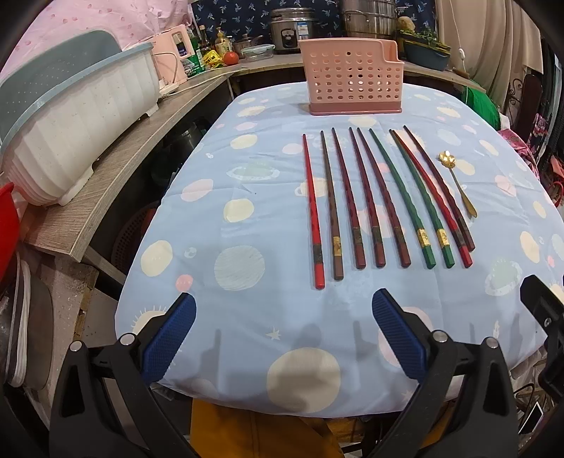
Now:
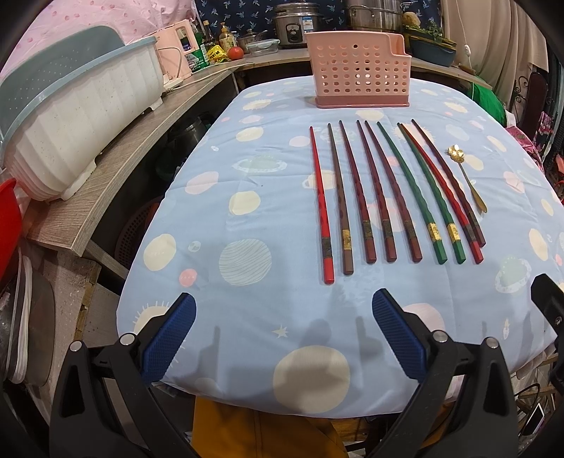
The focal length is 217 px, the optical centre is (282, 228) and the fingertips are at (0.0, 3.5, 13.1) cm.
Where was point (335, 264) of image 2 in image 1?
[325, 269]
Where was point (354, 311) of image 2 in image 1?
[345, 314]
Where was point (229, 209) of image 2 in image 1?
[223, 216]
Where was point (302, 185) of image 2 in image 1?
[294, 192]
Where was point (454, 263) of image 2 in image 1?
[443, 267]
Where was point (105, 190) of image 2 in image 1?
[103, 196]
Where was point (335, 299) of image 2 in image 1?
[326, 303]
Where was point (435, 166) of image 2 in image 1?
[426, 172]
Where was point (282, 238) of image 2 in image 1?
[274, 245]
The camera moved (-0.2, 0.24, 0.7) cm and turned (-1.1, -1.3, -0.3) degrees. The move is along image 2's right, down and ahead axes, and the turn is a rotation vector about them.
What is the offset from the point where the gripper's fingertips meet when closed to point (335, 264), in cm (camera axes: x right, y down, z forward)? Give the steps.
Match in image 1: (325, 269)
Lens distortion: small
Corrected for the turn = (325, 269) rotated by (1.1, 1.3, 0.3) degrees = (330, 265)
Disparity in x = 330 − 335 = -5 px, too small to triangulate
Depth ≈ 16.8 cm
Right of the camera = (x − centre x) × depth ÷ focal length = (335 − 282) × 16.8 ÷ 217 = 4.1 cm
Down from the camera = (y − centre y) × depth ÷ focal length = (264 − 228) × 16.8 ÷ 217 = 2.8 cm
Offset = (right, down, depth) − fingertips = (4.1, 2.8, 16.8) − (0.0, 3.5, 13.1) = (4.1, -0.7, 3.7) cm
Between the fingers? no
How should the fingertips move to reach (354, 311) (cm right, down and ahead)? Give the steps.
Match in image 1: (345, 314)
Lens distortion: small
Corrected for the turn = (345, 314) rotated by (1.1, 1.3, 0.3) degrees = (349, 310)
Disparity in x = 349 − 354 = -5 px, too small to triangulate
Depth ≈ 14.2 cm
Right of the camera ≈ 5.2 cm
Down from the camera ≈ 5.9 cm
Offset = (right, down, depth) − fingertips = (5.2, 5.9, 14.2) − (0.0, 3.5, 13.1) = (5.2, 2.4, 1.1) cm
Between the fingers? no
